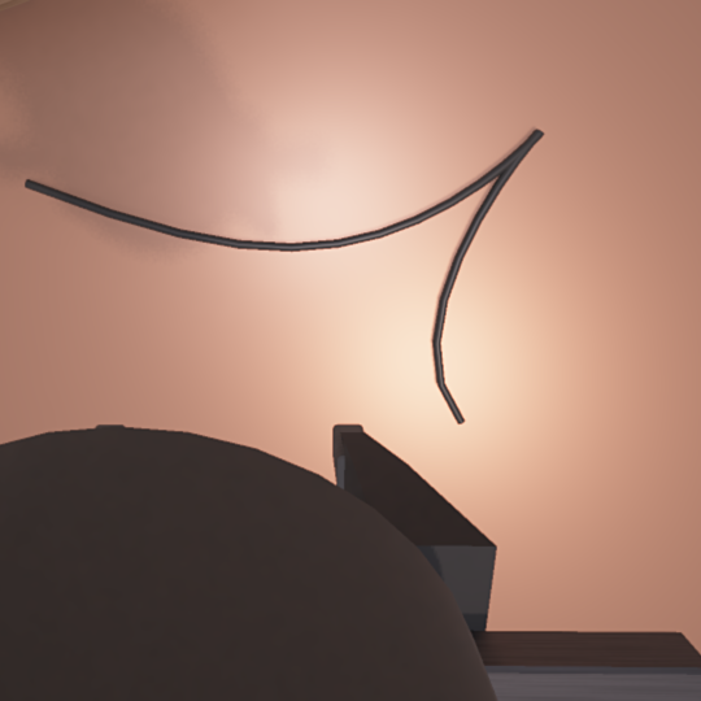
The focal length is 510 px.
Prompt: displacement to pixel [527, 153], fingertip origin, gripper axes
(in centimetres)
Response: 11.0 centimeters to the right, 7.4 centimeters up and 10.9 centimeters forward.

Prompt: displacement to pixel [313, 79], fingertip origin, gripper axes
(in centimetres)
Response: 2.3 centimeters to the right, 10.3 centimeters up and 11.6 centimeters forward.

